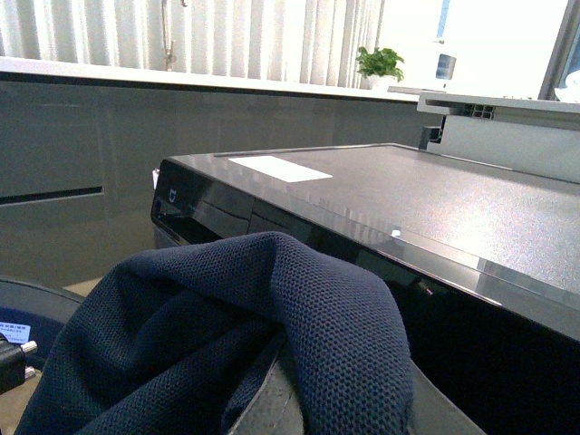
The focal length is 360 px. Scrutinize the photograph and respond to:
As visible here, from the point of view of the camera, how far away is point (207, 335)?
97 millimetres

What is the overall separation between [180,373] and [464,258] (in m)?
0.21

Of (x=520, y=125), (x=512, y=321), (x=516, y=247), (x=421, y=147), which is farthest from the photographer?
(x=421, y=147)

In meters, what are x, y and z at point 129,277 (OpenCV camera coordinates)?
(-0.049, 0.017, 0.109)

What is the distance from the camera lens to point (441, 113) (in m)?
0.73

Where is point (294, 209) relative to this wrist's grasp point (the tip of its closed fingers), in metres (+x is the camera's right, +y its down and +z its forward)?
(-0.004, -0.032, 0.202)

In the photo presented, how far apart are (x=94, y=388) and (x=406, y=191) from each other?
0.37 meters

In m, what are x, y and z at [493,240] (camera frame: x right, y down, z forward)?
(0.161, 0.015, 0.285)

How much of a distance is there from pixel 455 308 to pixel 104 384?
174 millimetres

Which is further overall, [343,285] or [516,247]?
[516,247]

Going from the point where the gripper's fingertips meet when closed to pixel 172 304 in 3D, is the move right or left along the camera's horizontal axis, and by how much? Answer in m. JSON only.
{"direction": "left", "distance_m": 0.040}

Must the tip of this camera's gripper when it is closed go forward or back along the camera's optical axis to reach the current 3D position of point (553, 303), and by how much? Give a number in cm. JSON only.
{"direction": "forward", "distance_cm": 9.5}

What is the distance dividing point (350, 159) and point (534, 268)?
36.3 centimetres

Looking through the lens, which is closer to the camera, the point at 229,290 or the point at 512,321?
the point at 229,290

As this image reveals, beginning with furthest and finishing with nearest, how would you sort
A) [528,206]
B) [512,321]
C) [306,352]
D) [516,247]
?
[528,206]
[516,247]
[512,321]
[306,352]

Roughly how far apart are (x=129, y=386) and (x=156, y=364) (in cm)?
1.1

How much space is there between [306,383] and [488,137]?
740 millimetres

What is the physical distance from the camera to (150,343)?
0.10 metres

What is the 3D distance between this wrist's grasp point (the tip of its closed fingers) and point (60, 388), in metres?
0.08

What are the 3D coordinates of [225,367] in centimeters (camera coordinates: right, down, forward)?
(-1.7, 3.7, 9.1)

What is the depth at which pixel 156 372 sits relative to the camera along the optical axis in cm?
9.9

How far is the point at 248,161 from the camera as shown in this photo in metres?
0.48

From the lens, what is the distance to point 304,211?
30.0 cm

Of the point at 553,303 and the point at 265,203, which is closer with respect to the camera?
the point at 553,303

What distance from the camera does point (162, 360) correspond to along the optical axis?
3.89 inches

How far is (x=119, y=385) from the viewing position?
0.330 feet

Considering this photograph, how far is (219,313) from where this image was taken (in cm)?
9.7
